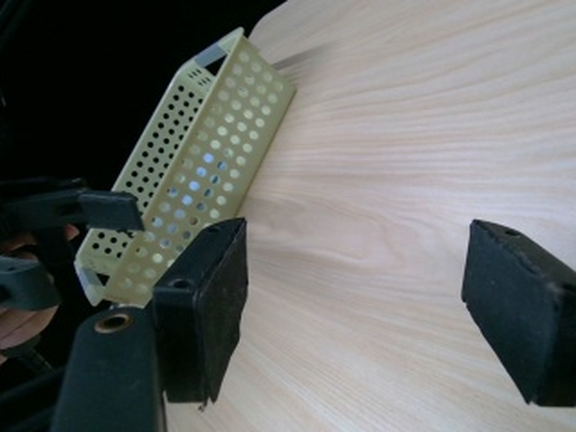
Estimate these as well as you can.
Operator: Of the spot at (x=517, y=398) and the spot at (x=60, y=247), is the latter farther from the camera? Answer yes or no.
Robot: yes
Operator: Using depth, how far is the spot at (x=278, y=198) from the spot at (x=67, y=204)? Tell me briefly.
Robot: Roughly 0.166 metres in a straight line.
Operator: How far from the camera would you say the spot at (x=548, y=155) is? Tell me briefly.
Robot: The camera is 0.178 metres from the spot at (x=548, y=155).
